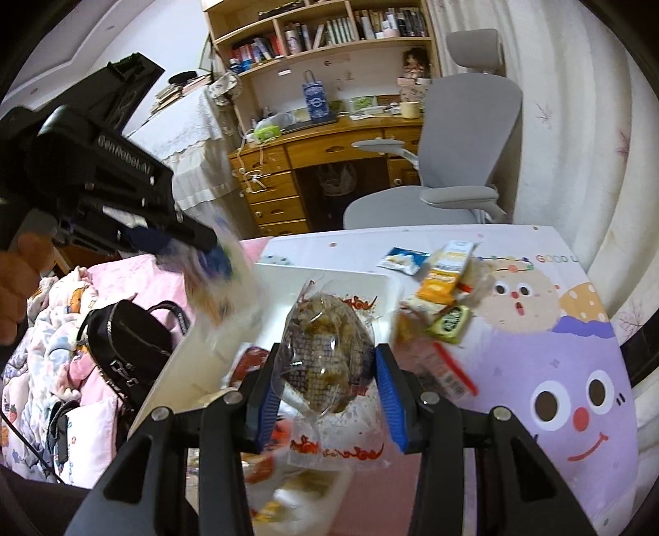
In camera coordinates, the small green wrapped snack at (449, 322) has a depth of 29.7 centimetres.
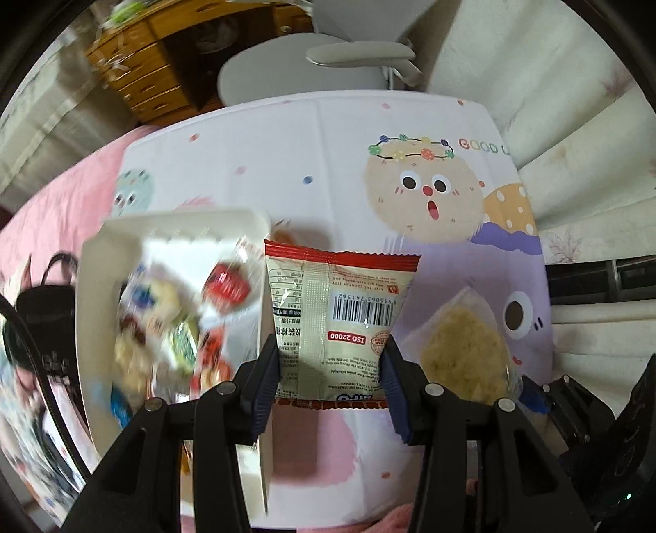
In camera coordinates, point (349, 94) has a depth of 31.1 centimetres.
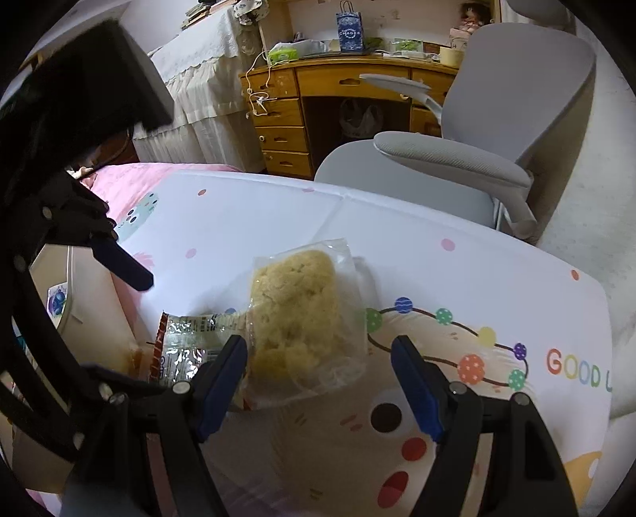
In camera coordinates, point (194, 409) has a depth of 6.6 centimetres.
